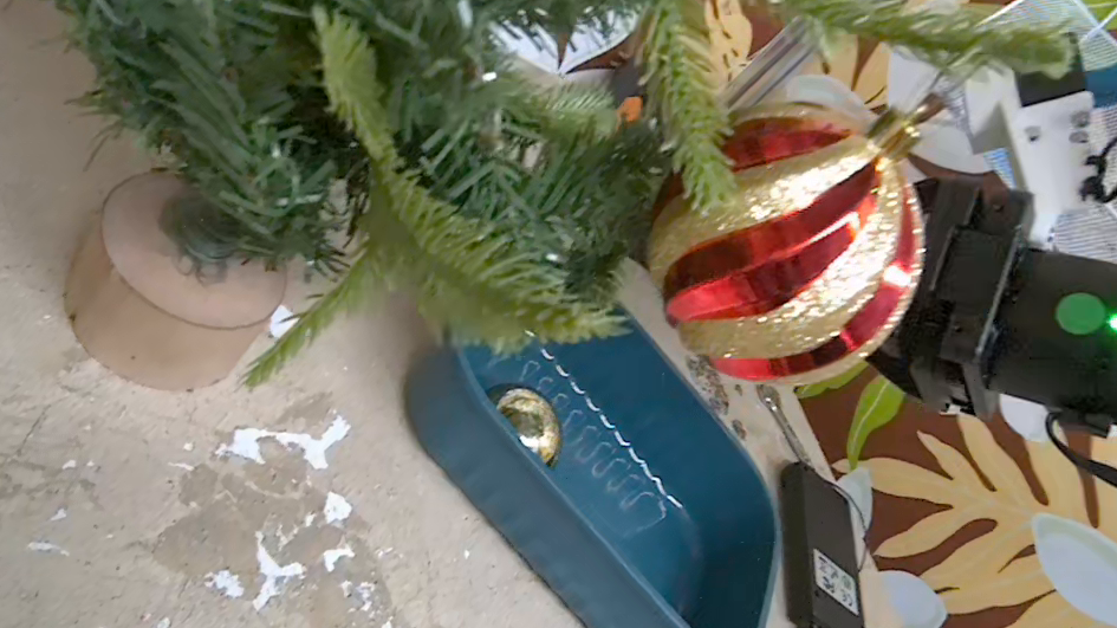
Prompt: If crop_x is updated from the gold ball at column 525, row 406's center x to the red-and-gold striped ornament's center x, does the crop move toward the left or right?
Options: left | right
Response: right

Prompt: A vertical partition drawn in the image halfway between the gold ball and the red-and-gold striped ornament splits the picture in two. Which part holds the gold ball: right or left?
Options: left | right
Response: left

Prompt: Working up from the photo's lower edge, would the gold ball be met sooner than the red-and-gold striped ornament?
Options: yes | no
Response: yes

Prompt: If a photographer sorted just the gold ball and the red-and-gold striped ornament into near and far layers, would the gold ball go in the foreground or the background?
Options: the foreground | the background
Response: the background

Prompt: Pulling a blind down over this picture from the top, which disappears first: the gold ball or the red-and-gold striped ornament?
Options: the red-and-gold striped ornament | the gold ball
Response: the red-and-gold striped ornament

